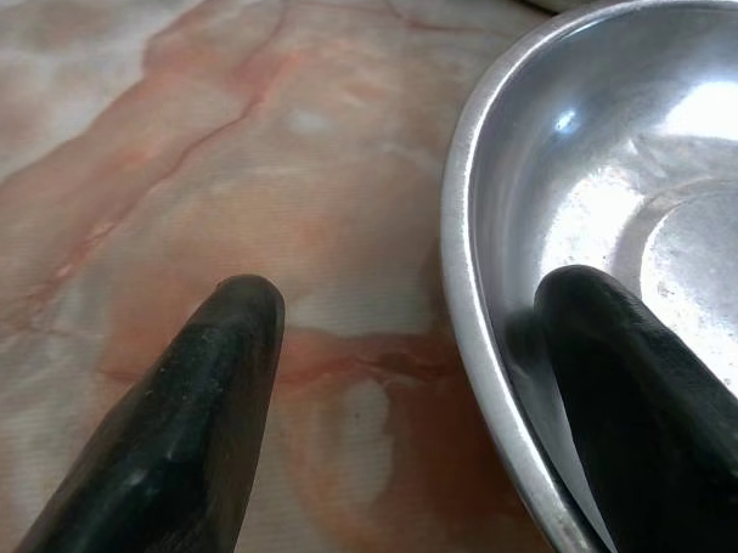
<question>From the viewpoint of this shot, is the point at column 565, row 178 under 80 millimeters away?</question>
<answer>No</answer>
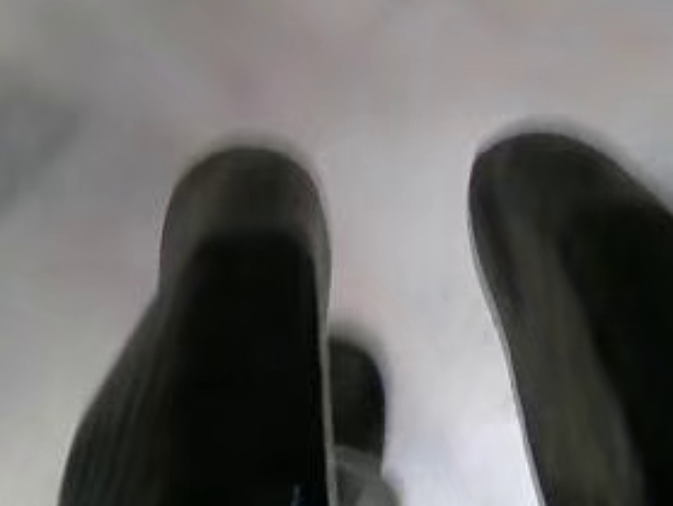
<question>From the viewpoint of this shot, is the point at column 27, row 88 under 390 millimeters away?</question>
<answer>No</answer>
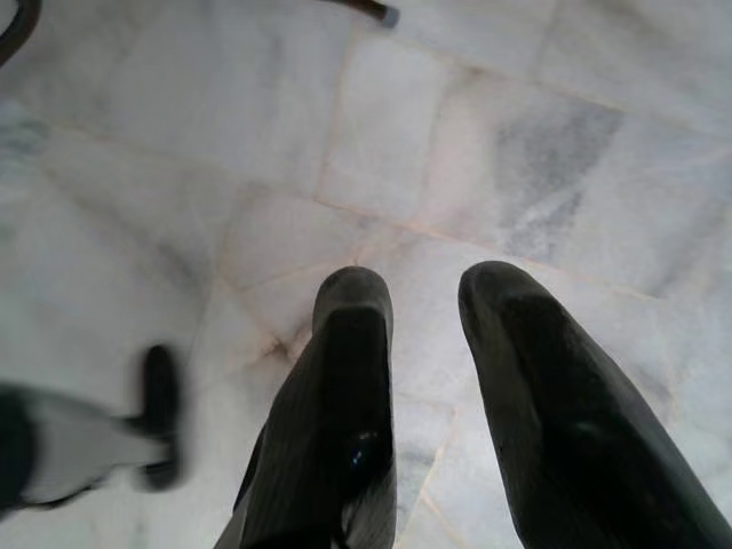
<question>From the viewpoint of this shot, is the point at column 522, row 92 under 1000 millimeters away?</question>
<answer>Yes</answer>
